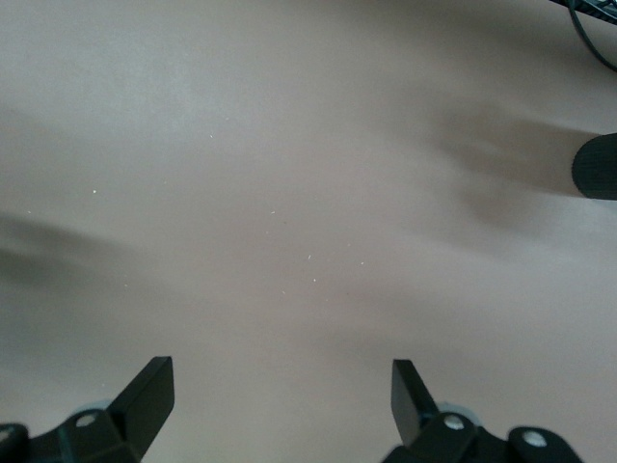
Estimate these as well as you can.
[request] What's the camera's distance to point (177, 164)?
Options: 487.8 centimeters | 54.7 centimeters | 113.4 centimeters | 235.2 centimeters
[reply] 54.7 centimeters
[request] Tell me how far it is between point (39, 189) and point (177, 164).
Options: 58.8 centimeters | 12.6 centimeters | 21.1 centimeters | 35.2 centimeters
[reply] 21.1 centimeters
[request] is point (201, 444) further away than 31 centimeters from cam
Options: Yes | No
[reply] Yes
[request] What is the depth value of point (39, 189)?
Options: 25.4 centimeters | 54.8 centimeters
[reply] 54.8 centimeters
